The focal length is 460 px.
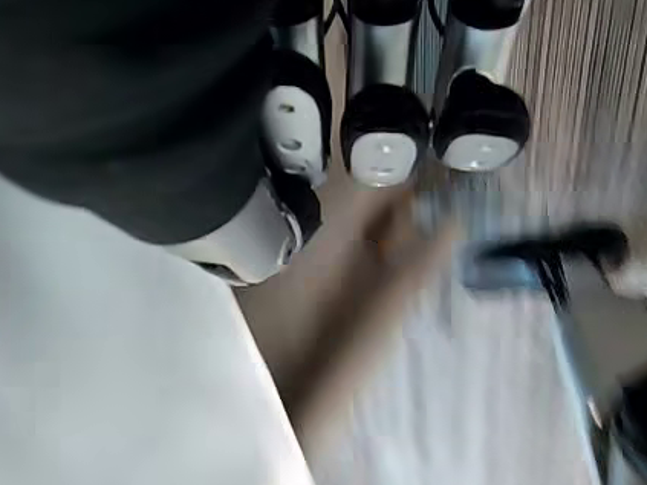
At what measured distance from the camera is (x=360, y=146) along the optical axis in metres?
0.12

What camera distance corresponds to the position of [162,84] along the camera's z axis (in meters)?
0.06

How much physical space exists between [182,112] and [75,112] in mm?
13

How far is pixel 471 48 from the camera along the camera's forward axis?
0.11 meters

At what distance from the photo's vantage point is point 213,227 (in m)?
0.09

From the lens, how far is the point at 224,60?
0.206ft

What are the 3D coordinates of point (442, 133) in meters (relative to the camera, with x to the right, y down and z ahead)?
(0.032, -0.029, 0.123)

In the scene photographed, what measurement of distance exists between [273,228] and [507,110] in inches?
2.60

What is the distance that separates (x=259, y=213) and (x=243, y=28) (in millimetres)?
42

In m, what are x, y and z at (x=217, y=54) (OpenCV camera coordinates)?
(-0.014, -0.025, 0.061)

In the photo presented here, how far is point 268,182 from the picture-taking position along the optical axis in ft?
0.33

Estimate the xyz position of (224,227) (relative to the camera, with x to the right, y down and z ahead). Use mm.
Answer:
(-19, -3, 91)

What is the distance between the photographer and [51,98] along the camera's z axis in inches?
2.22

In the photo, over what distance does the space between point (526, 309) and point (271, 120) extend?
608mm

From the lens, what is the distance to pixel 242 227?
95mm

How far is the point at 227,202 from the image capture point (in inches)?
3.41
